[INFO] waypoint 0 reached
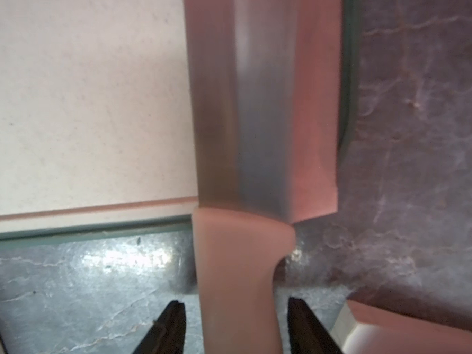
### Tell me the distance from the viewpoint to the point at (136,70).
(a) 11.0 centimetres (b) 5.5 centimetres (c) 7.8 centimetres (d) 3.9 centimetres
c

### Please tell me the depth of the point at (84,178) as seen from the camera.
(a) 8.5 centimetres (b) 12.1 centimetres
a

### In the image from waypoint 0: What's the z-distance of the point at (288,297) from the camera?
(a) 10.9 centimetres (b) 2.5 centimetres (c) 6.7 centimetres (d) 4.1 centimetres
a

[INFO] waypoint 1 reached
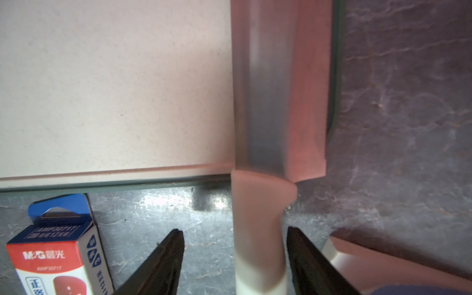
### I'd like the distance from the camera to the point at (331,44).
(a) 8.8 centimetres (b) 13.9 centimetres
a

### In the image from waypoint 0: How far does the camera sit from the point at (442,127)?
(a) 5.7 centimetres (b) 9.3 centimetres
b

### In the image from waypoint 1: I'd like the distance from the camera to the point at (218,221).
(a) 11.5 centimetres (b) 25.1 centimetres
a

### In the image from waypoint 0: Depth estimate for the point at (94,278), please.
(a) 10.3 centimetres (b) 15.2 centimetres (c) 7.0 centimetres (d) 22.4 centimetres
a

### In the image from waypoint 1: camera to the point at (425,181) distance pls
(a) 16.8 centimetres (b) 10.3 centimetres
b

